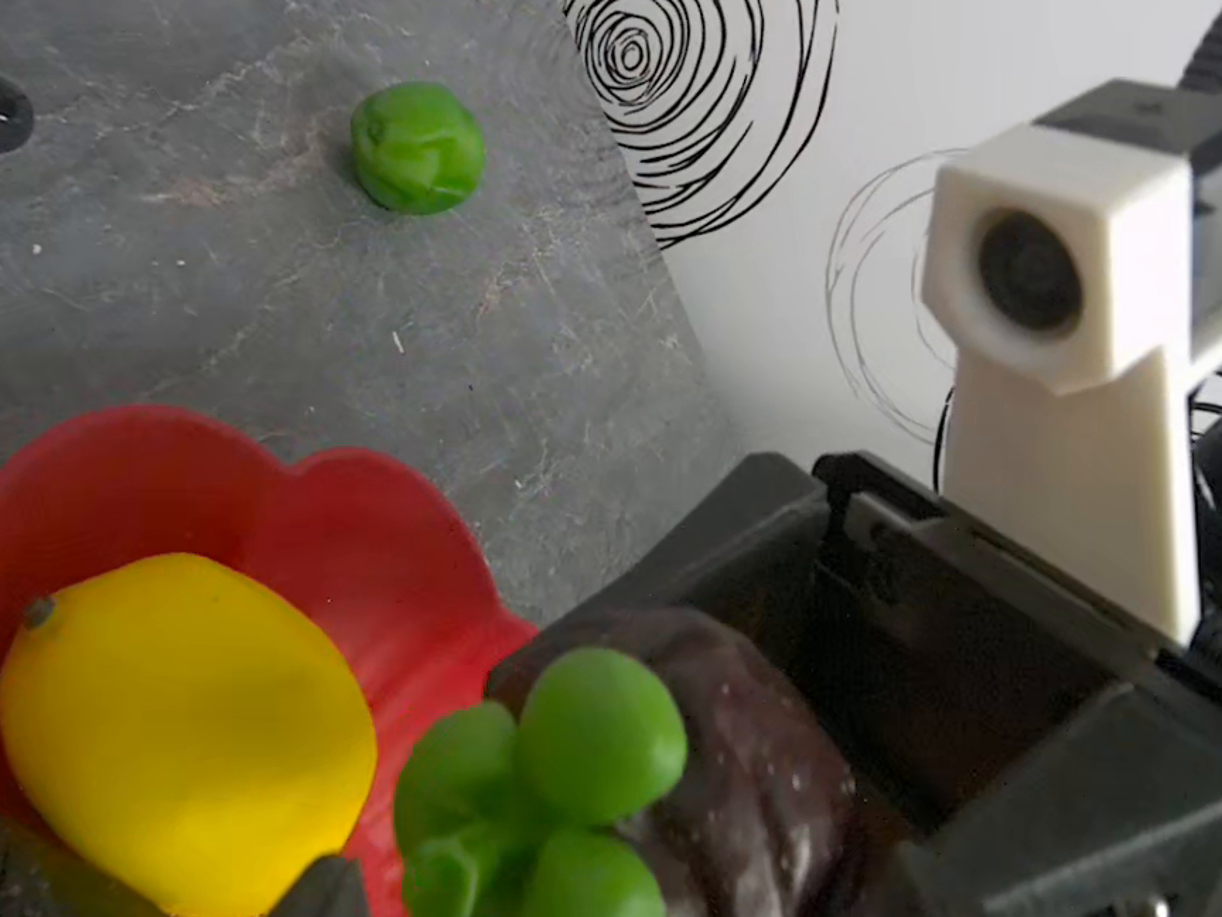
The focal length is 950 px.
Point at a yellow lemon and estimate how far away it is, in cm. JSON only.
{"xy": [181, 705], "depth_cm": 18.4}
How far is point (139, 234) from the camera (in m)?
0.298
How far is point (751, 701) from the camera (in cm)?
12.6
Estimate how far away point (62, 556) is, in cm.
19.8
